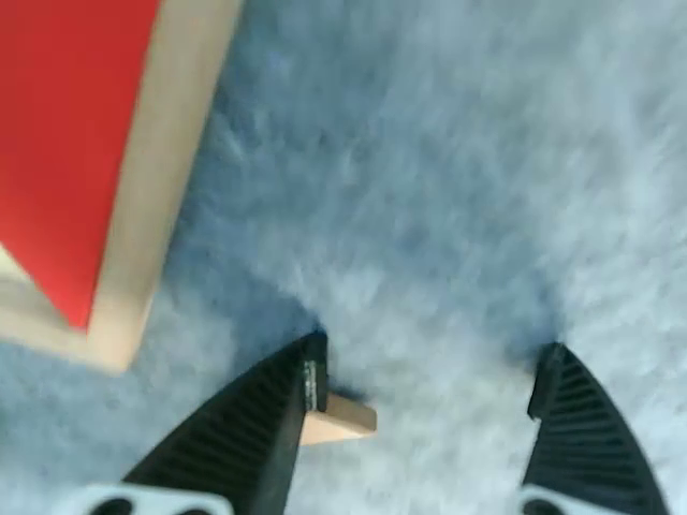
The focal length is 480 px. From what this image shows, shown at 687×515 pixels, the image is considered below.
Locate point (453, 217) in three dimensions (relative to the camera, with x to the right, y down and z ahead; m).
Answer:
(0.020, -0.008, 0.097)

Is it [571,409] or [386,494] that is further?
[386,494]

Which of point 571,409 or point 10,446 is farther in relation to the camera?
point 10,446

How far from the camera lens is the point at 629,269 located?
0.101 m

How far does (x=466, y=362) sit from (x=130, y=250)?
0.079 m

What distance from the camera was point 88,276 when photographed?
0.097 metres

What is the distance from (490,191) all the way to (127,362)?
89 millimetres

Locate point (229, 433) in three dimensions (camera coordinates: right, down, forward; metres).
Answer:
(-0.023, 0.032, 0.088)

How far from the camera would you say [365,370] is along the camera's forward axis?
0.120m

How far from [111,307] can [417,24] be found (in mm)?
82

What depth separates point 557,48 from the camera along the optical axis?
80 mm

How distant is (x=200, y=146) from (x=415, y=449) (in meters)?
0.097

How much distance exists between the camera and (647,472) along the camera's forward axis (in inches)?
3.05

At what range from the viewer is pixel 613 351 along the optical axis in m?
0.113

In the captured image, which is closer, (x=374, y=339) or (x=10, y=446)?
(x=374, y=339)

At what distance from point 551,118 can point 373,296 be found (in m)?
0.050

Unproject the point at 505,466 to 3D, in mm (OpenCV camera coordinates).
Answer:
(42, 59, 137)

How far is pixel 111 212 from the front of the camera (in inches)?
3.55

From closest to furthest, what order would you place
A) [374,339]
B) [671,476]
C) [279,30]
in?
[279,30], [374,339], [671,476]

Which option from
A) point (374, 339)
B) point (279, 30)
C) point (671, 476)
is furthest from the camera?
point (671, 476)

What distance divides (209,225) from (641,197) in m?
0.085

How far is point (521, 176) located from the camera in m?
0.092

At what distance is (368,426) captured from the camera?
0.121m
